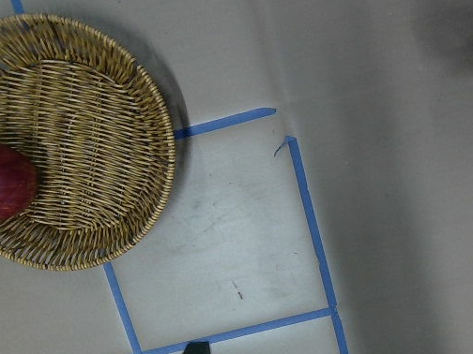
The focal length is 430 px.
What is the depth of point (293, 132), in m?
0.460
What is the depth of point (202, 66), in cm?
44.7
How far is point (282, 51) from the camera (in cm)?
44.5
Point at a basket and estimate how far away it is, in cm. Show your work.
Pixel: (81, 109)
Edges: (85, 25), (85, 268)
Span in pixels = 268 - 25 = 243 px
Physical span: about 23.6 cm
Distance from the camera = focal length * physical span / span in pixels = 430 * 23.6 / 243 = 41.8 cm
